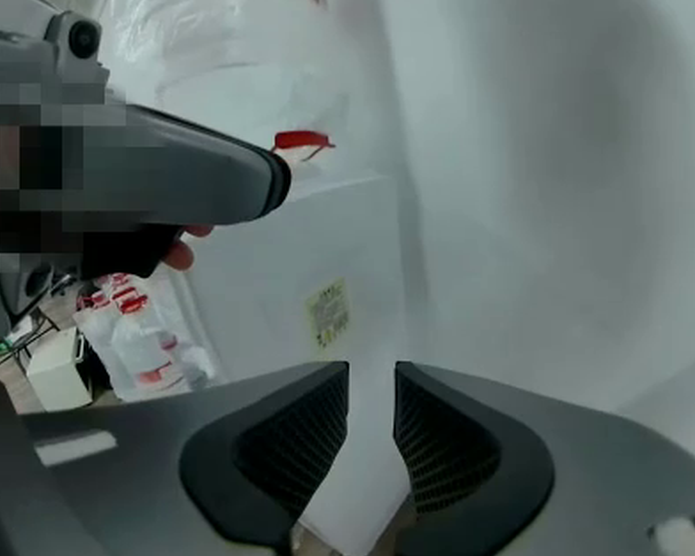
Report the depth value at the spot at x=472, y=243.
About 35.5 cm

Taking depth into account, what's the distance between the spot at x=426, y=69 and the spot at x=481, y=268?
About 28.8 cm

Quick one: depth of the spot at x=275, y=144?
About 23.3 cm

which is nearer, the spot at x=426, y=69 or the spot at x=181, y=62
The spot at x=181, y=62

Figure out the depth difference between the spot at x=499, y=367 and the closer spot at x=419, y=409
About 32.4 cm

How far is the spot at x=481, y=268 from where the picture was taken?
About 36.5 cm

